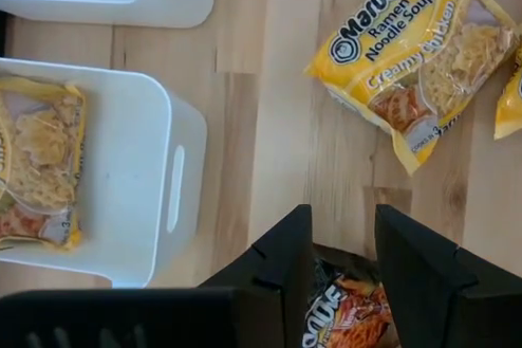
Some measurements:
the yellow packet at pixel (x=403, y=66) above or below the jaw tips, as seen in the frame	above
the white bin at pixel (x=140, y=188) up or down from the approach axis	down
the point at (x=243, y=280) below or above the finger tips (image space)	below
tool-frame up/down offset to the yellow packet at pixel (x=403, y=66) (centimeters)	4 up
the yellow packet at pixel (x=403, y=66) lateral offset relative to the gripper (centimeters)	5 right
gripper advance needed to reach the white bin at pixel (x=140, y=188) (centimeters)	16
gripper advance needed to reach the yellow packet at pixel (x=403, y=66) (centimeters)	15
